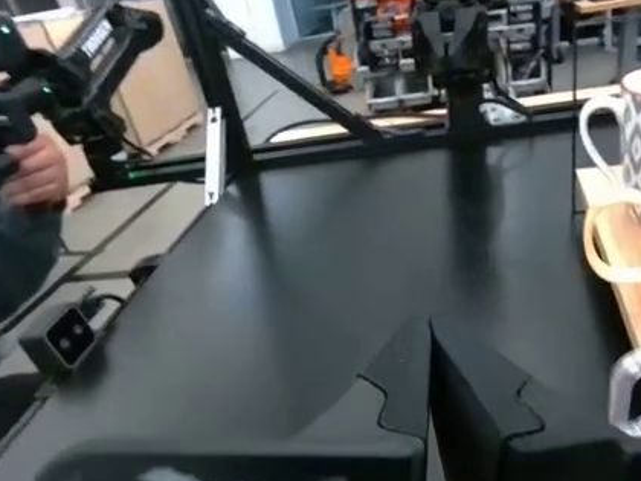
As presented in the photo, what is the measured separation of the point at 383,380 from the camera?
0.073 meters

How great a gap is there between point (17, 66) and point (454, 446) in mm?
719

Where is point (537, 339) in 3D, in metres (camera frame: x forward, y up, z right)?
(0.326, -0.068, 0.149)

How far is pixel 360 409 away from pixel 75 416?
0.372m

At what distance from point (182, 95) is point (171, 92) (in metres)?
0.075

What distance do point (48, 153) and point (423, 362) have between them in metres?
0.680

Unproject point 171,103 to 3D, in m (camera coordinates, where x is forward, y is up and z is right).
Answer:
(3.088, 0.807, -0.861)

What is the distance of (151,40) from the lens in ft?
2.750

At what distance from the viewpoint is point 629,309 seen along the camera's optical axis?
0.823ft

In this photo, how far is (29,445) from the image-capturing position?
361 mm

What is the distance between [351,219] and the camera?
1.740ft

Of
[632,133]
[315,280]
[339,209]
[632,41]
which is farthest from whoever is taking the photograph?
[632,41]

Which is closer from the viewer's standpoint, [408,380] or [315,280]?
[408,380]

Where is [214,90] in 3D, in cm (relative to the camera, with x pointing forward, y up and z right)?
(67.6, 19.4, -13.5)

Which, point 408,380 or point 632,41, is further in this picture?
point 632,41

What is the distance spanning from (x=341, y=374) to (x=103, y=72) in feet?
2.021

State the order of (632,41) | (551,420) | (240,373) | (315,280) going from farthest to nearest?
(632,41), (315,280), (240,373), (551,420)

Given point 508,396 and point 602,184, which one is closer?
point 508,396

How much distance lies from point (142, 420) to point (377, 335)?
17.2cm

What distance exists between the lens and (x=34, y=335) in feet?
1.311

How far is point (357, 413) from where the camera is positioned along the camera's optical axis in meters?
0.064

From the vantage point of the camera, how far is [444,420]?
84mm

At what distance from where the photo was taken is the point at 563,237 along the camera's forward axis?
416 millimetres
